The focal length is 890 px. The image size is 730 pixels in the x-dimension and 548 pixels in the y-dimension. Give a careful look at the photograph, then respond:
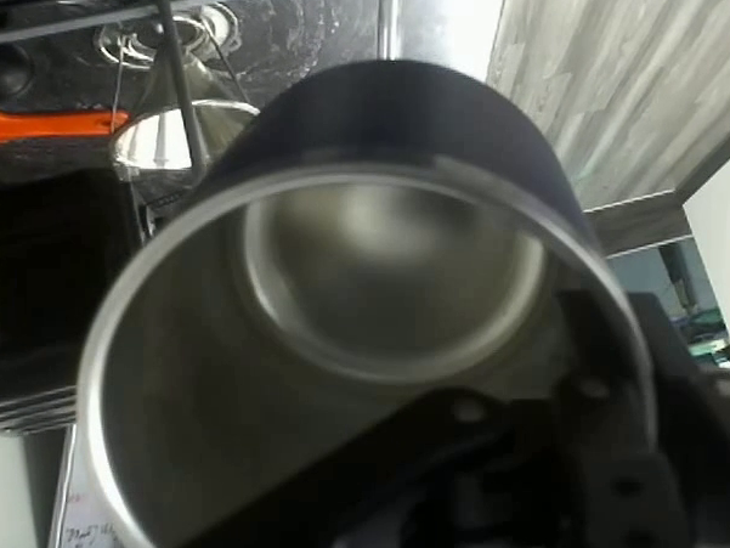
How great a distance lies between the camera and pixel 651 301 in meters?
0.16

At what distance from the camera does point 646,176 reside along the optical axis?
4.68 m

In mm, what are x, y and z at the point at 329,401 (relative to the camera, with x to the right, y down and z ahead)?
(-8, 30, 211)

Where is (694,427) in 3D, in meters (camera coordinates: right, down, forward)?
(0.046, 0.022, 0.122)

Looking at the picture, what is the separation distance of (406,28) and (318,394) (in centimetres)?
57.8

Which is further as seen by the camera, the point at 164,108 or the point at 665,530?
the point at 164,108

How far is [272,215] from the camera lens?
211 millimetres

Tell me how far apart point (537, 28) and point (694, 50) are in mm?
711

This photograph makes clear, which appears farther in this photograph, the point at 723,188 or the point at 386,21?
the point at 723,188

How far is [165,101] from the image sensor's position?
2.053ft

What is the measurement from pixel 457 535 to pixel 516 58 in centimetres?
305.3

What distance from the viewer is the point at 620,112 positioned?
3668 mm

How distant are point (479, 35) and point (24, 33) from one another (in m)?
0.54

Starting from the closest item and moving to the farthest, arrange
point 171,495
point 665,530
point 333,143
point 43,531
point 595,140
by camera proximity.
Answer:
1. point 665,530
2. point 333,143
3. point 171,495
4. point 43,531
5. point 595,140

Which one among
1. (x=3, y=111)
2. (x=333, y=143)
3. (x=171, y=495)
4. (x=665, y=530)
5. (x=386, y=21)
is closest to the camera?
(x=665, y=530)

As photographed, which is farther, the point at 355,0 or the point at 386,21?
the point at 355,0

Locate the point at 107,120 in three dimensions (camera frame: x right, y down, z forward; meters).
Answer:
(-0.200, -0.120, 0.719)

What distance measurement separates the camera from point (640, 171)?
4616mm

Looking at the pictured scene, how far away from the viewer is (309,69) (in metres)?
0.74

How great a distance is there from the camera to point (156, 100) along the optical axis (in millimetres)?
627

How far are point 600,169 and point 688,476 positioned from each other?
455.1 centimetres

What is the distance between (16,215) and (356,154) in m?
0.76

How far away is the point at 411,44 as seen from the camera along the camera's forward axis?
2.519 ft
